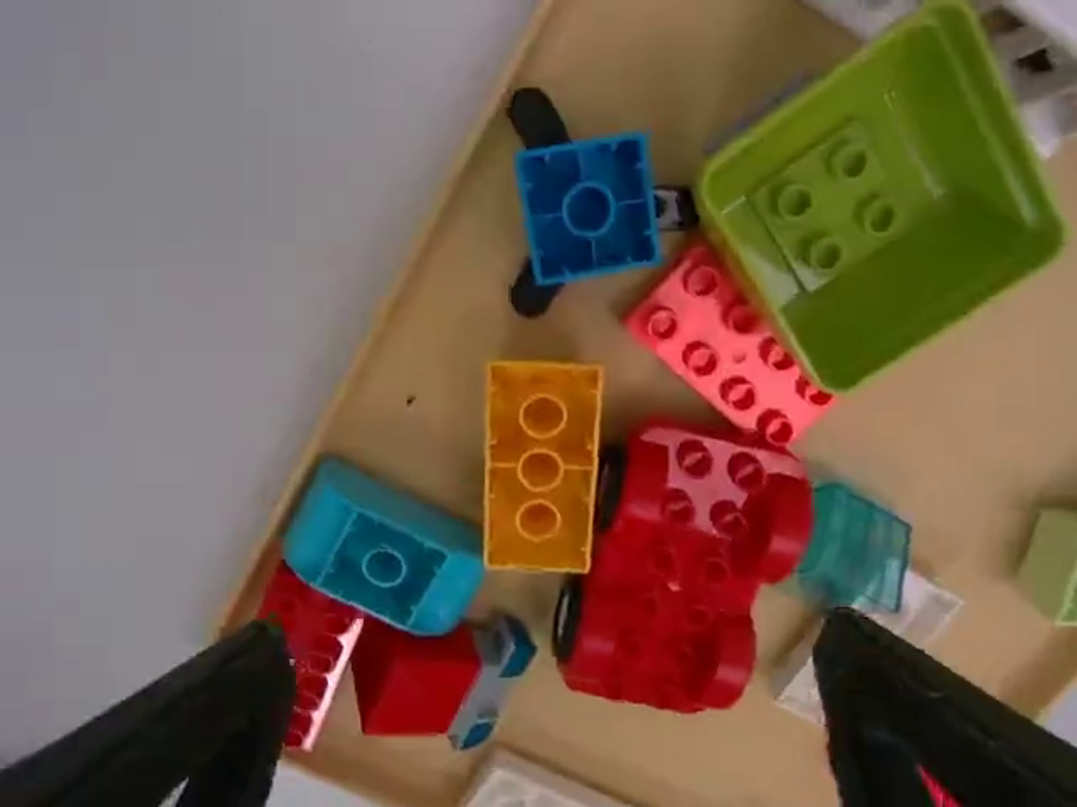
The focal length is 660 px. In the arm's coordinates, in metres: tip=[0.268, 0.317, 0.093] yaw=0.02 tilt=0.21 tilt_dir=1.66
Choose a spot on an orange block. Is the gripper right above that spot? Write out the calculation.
Orange block: pixel (542, 466)
Where the gripper would land: (559, 443)
Offset right in the image ≈ -0.005 m
Offset up in the image ≈ -0.007 m
Image right, in the arm's axes = (cos(yaw), sin(yaw)) = (cos(0.02), sin(0.02)) = (1.000, 0.020)
Image up, in the arm's axes = (-sin(yaw), cos(yaw)) = (-0.020, 1.000)
Move = offset right · image right + offset up · image up = -0.005 · (1.000, 0.020) + (-0.007) · (-0.020, 1.000) = (-0.005, -0.007) m
New position = tip + move = (0.268, 0.317) + (-0.005, -0.007) = (0.263, 0.310) m
Length of the move = √((-0.005)² + (-0.007)²) = 0.009 m
Lined up (within 0.02 m)? 0.009 < 0.02, so yes
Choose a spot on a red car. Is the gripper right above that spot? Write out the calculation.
Red car: pixel (673, 574)
Where the gripper would land: (559, 443)
Offset right in the image ≈ 0.035 m
Offset up in the image ≈ -0.043 m
Image right, in the arm's axes = (cos(yaw), sin(yaw)) = (cos(0.02), sin(0.02)) = (1.000, 0.020)
Image up, in the arm's axes = (-sin(yaw), cos(yaw)) = (-0.020, 1.000)
Move = offset right · image right + offset up · image up = 0.035 · (1.000, 0.020) + (-0.043) · (-0.020, 1.000) = (0.036, -0.042) m
New position = tip + move = (0.268, 0.317) + (0.036, -0.042) = (0.304, 0.275) m
Length of the move = √(0.036² + (-0.042)²) = 0.055 m
Lined up (within 0.02 m)? 0.055 ≥ 0.02, so no
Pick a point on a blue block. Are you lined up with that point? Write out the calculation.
Blue block: pixel (589, 209)
Where the gripper would land: (559, 443)
Offset right in the image ≈ 0.007 m
Offset up in the image ≈ 0.066 m
Image right, in the arm's axes = (cos(yaw), sin(yaw)) = (cos(0.02), sin(0.02)) = (1.000, 0.020)
Image up, in the arm's axes = (-sin(yaw), cos(yaw)) = (-0.020, 1.000)
Move = offset right · image right + offset up · image up = 0.007 · (1.000, 0.020) + 0.066 · (-0.020, 1.000) = (0.006, 0.066) m
New position = tip + move = (0.268, 0.317) + (0.006, 0.066) = (0.274, 0.383) m
Length of the move = √(0.006² + 0.066²) = 0.066 m
Lined up (within 0.02 m)? 0.066 ≥ 0.02, so no
